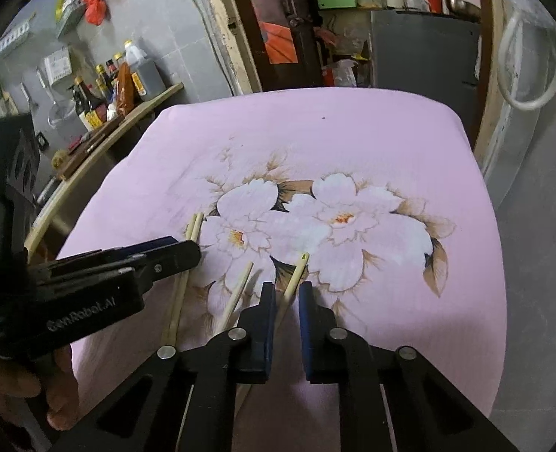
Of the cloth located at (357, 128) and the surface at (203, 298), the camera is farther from the cloth located at (357, 128).
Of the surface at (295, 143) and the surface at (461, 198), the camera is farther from the surface at (295, 143).
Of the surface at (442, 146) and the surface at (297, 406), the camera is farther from the surface at (442, 146).
